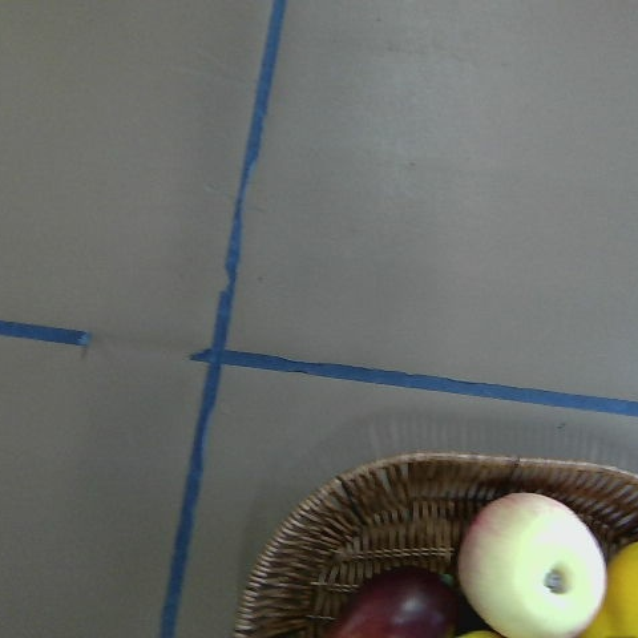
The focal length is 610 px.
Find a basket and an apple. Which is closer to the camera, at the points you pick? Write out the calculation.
Basket: pixel (400, 511), depth ≈ 40.0 cm
Apple: pixel (531, 558), depth ≈ 33.5 cm
Depths: 33.5 < 40.0
Closer: apple
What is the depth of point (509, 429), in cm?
42.3
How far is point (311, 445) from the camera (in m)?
0.417
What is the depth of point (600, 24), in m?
0.470
